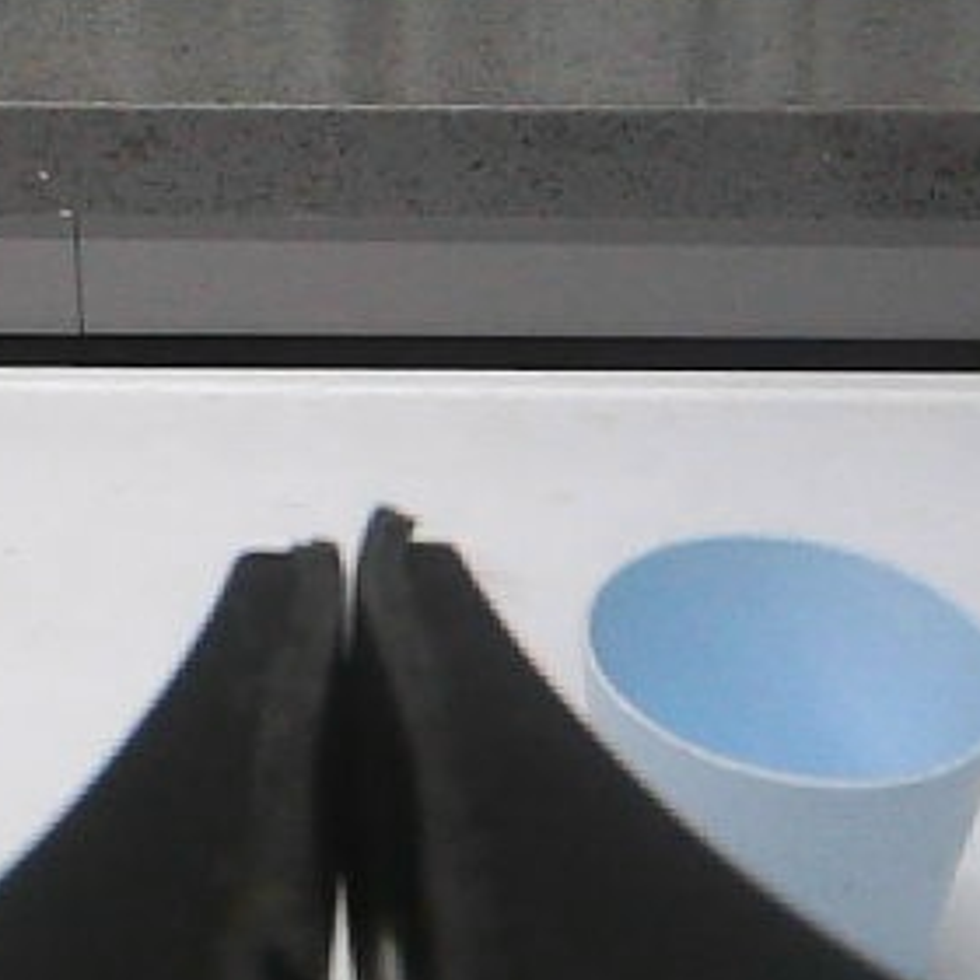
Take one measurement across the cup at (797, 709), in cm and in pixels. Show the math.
Real size ≈ 7.8 cm
Edge pixels: (604, 590), (970, 816)
Size in pixels = sqrt((970 - 604)^2 + (816 - 590)^2) = 430 px
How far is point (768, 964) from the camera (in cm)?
6.9
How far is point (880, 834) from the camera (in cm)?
29.4
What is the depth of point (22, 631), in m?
0.453
